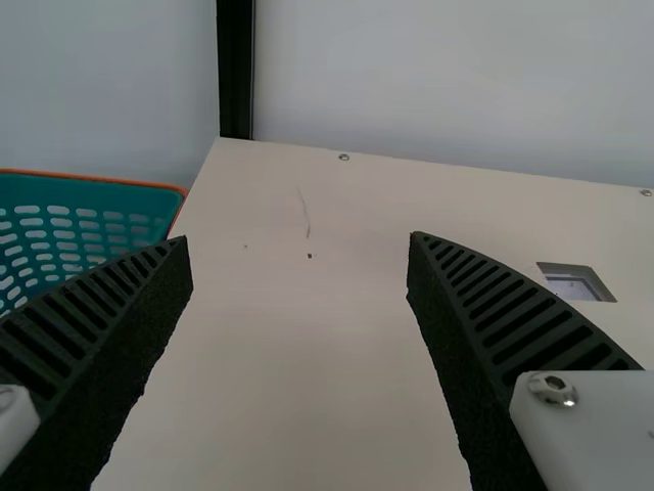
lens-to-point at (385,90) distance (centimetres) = 53.1
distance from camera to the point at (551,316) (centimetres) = 8.7
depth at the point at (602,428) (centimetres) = 6.1
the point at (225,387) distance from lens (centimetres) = 25.5
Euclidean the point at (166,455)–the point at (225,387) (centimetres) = 5.0
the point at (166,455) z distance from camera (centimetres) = 21.9
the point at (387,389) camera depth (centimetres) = 26.9
